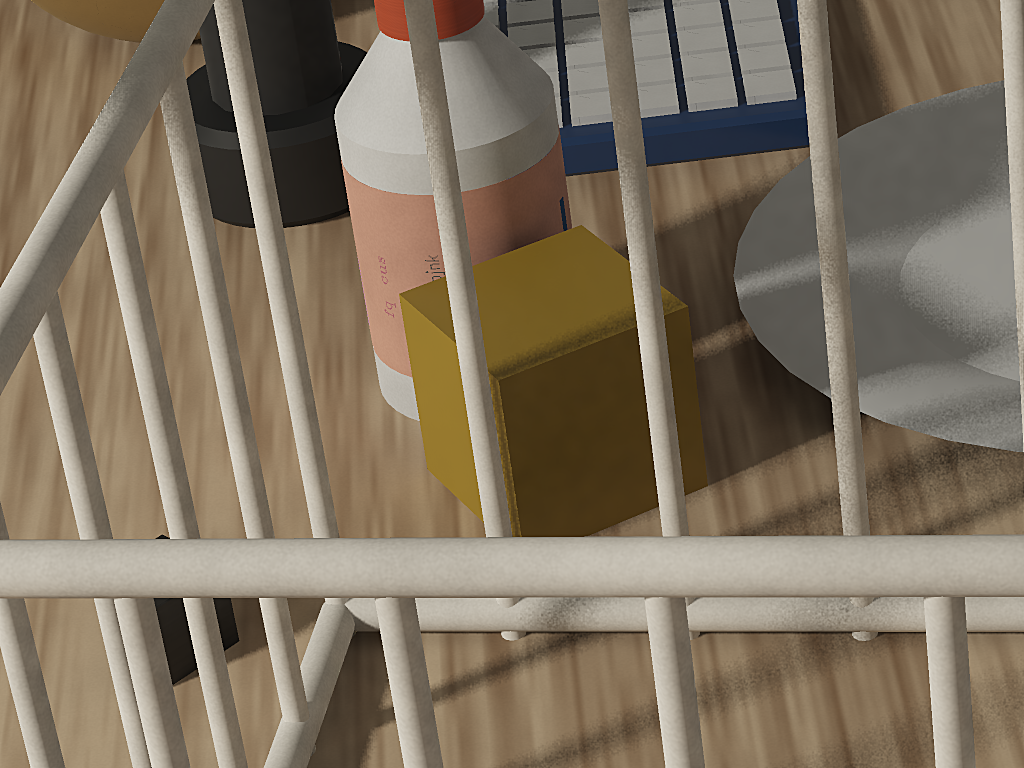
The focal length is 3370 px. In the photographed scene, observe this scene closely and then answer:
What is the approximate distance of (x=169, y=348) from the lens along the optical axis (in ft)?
3.382

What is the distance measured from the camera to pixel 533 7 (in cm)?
116.5

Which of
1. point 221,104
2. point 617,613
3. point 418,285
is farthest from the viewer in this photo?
point 221,104

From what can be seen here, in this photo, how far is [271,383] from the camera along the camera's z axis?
1.006m

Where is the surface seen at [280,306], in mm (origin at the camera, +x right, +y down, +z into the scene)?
(-57, -19, 836)

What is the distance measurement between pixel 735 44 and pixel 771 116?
0.054 m

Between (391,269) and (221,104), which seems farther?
(221,104)

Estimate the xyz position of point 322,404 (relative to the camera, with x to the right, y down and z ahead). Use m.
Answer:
(-0.056, 0.006, 0.992)

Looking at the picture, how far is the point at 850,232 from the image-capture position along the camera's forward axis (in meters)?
1.019

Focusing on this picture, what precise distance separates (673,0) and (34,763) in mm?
554

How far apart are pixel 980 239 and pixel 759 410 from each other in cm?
10.5

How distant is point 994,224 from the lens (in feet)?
3.363

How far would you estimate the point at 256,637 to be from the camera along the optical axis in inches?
35.27

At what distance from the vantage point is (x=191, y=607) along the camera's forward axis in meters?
0.764

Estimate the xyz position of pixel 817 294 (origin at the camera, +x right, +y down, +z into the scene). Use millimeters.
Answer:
(90, -26, 989)

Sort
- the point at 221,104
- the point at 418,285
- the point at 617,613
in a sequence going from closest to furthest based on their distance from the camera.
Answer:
the point at 617,613, the point at 418,285, the point at 221,104

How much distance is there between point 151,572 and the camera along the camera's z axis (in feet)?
1.861

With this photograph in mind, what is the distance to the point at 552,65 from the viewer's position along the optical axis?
1125 mm

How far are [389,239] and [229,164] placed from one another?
0.469 feet

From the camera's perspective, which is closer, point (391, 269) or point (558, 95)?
point (391, 269)

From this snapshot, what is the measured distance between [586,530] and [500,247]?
8.6cm
